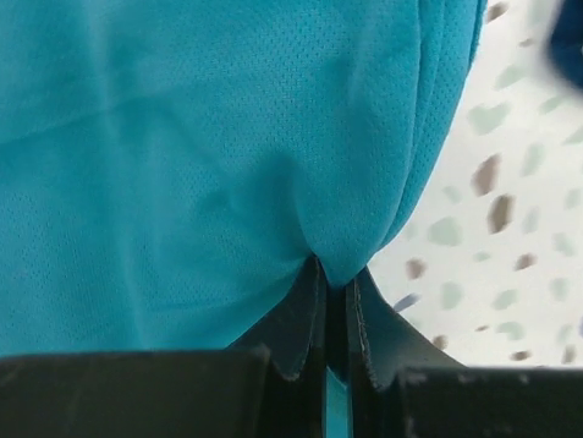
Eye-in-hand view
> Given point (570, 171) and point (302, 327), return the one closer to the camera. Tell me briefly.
Depth-wise, of point (570, 171) and point (302, 327), the nearer is point (302, 327).
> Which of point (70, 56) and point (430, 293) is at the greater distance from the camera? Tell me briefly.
When point (70, 56) and point (430, 293) are compared by camera distance, the farther is point (430, 293).
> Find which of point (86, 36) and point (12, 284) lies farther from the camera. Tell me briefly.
As for point (86, 36) and point (12, 284), the farther away is point (12, 284).
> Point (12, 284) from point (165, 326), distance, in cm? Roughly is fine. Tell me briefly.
Going straight from point (12, 284) to point (165, 326) covers 6 centimetres.
